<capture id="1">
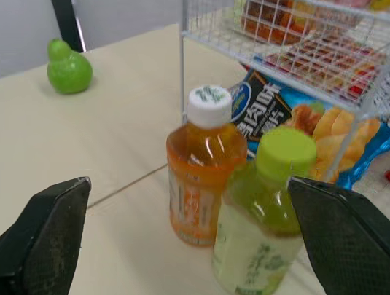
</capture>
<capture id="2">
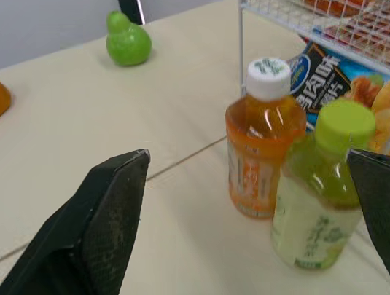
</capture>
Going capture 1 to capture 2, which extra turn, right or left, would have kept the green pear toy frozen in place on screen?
Right.

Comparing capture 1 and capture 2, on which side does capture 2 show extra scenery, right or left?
Left.

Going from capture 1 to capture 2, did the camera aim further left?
Yes.

